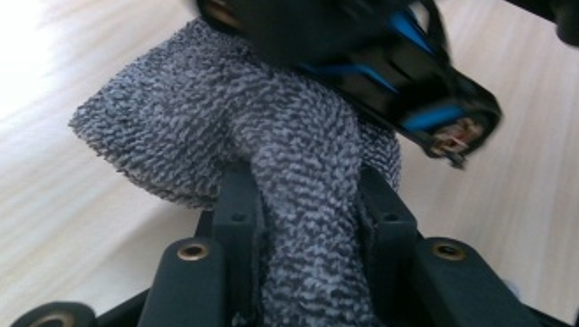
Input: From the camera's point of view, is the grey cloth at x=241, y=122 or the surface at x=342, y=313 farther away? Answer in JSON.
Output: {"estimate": "grey cloth at x=241, y=122"}
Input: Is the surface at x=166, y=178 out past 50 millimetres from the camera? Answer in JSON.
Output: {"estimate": true}
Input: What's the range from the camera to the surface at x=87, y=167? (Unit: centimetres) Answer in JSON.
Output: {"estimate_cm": 16.8}
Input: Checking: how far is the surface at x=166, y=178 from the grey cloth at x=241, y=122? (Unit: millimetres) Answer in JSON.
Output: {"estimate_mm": 27}
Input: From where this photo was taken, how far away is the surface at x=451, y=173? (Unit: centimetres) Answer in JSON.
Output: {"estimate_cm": 21.9}
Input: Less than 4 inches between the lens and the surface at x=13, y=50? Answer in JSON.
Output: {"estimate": false}
